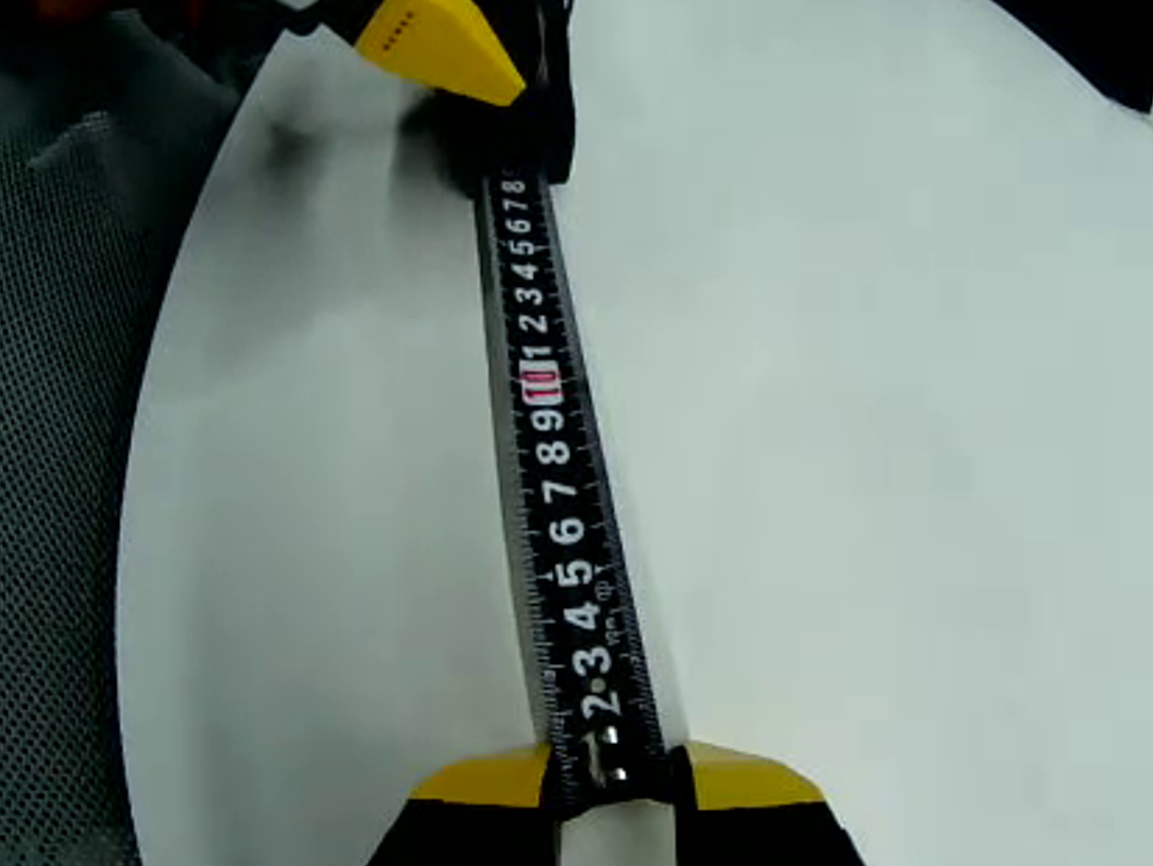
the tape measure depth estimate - 13.2 cm
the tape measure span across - 2.6 cm
